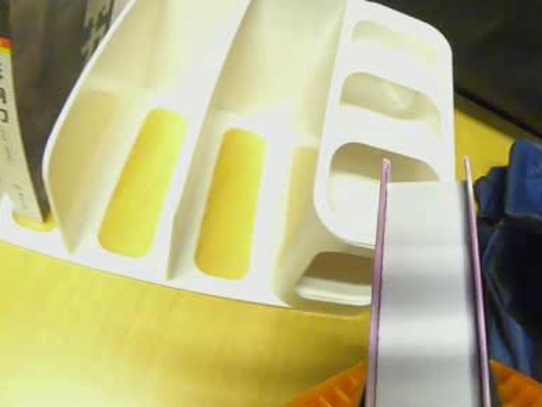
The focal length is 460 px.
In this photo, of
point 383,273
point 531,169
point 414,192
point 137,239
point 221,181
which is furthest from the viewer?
point 531,169

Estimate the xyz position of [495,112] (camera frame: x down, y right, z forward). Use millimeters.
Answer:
(-156, 330, 594)

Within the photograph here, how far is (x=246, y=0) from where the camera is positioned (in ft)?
1.073

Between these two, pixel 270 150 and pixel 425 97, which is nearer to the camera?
pixel 425 97

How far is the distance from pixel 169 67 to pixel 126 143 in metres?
0.094

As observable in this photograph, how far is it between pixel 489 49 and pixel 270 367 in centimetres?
48.2

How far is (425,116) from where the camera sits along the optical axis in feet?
1.106

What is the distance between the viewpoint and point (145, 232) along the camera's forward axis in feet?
1.208

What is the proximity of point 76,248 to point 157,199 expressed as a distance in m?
0.090

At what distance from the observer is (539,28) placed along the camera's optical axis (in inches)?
16.71

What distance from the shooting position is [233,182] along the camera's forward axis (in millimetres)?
425

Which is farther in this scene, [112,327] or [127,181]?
[127,181]

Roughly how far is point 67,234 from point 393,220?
0.814 ft

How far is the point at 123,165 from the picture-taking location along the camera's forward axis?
15.45 inches

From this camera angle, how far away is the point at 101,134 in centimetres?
34.2

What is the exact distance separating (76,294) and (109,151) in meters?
0.142

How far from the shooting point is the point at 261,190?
1.406 ft

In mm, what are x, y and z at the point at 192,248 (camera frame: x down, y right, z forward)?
(42, -68, 373)

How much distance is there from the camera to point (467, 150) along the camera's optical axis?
1.900 feet

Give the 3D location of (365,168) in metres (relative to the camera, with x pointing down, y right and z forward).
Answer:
(-0.028, 0.067, 0.313)

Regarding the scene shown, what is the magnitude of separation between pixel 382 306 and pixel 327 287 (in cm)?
22.5

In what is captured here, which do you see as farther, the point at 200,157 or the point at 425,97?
the point at 200,157

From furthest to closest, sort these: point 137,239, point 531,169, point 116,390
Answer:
1. point 531,169
2. point 137,239
3. point 116,390
